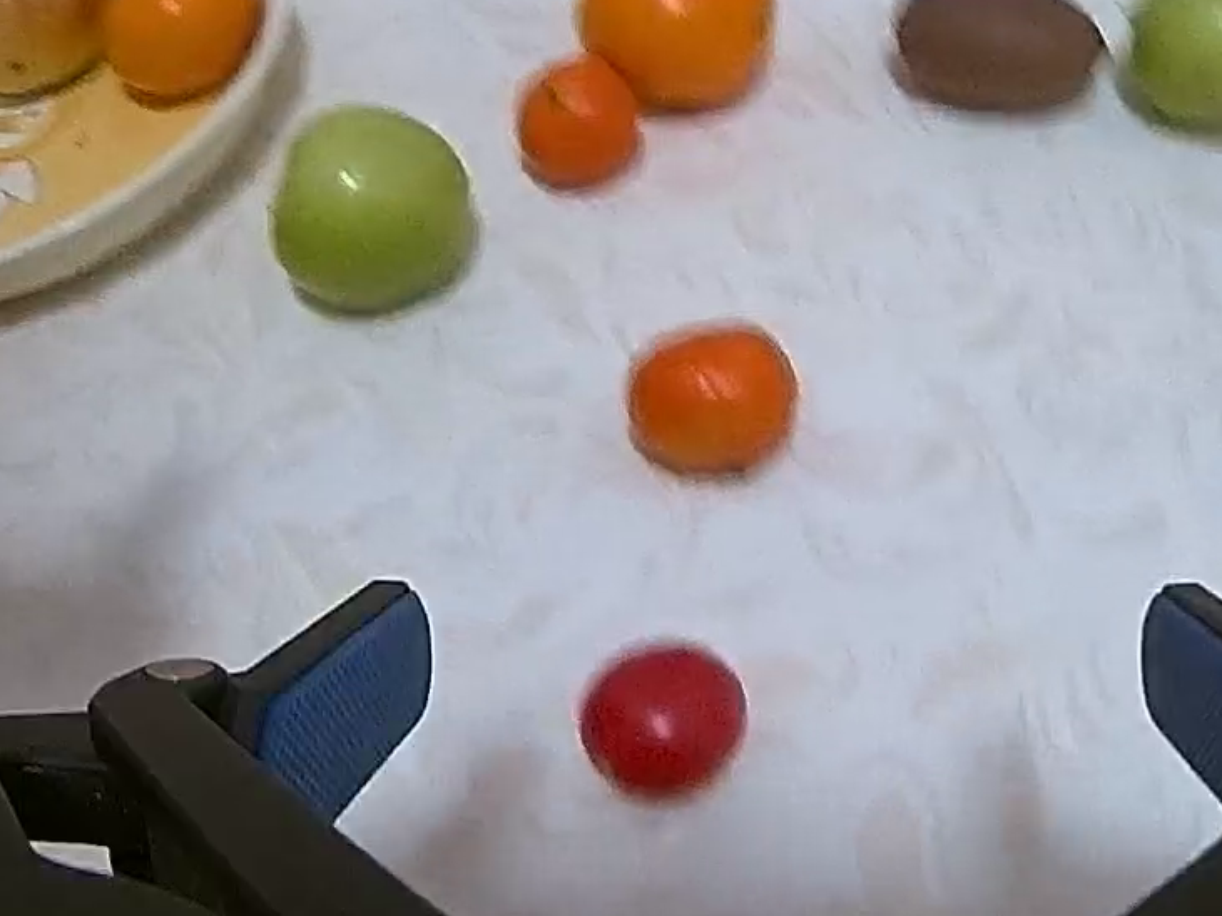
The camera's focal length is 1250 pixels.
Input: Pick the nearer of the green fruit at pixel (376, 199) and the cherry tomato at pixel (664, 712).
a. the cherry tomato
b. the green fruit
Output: a
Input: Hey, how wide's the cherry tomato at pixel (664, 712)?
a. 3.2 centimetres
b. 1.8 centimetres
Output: a
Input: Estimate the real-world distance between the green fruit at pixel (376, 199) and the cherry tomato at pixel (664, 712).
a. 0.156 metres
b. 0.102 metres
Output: a
